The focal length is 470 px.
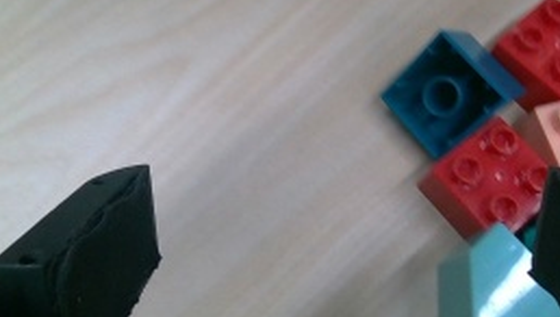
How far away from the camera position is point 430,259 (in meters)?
0.16

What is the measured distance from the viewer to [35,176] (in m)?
0.17

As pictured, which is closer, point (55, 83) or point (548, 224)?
point (548, 224)

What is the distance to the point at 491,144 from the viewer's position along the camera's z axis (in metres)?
0.15

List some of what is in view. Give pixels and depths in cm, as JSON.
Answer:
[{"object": "light-blue brick", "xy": [495, 298], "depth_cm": 12.4}]

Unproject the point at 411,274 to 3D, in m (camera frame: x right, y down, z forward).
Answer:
(0.045, 0.039, 0.157)

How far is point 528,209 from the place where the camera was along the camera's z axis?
0.471 feet

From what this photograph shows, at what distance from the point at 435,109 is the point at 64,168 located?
134mm

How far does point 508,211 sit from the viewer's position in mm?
143

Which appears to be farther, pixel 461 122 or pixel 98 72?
pixel 98 72

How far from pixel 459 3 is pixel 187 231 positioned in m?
0.14

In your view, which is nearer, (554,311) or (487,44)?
(554,311)

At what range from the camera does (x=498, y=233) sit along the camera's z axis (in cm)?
12.9

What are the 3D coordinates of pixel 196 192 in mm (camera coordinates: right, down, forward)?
(-29, 12, 169)

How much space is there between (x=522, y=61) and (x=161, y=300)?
14.8 centimetres

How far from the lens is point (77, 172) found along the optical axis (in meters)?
0.17

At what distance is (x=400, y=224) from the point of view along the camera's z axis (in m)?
0.16

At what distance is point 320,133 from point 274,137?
0.056ft
